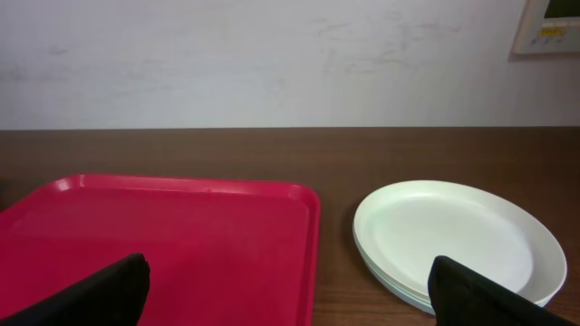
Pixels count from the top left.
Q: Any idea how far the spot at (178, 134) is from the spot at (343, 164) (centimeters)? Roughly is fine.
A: Approximately 36 centimeters.
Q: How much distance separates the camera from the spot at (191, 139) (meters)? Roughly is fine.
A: Its depth is about 0.59 meters.
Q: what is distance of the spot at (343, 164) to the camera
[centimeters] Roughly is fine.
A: 48 centimeters, roughly.
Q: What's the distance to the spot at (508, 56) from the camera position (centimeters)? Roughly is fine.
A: I'd say 53 centimeters.
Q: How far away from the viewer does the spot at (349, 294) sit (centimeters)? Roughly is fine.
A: Its depth is about 27 centimeters.
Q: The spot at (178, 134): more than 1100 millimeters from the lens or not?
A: No.
